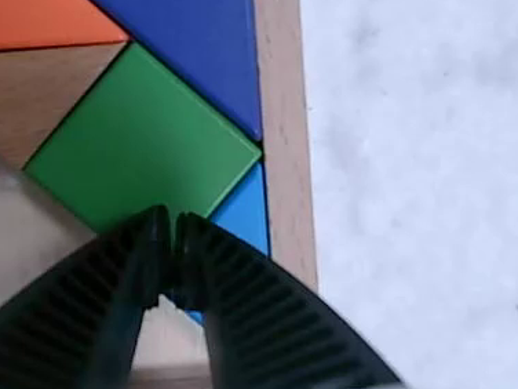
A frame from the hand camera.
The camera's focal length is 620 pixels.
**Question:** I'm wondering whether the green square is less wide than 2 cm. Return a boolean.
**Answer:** false

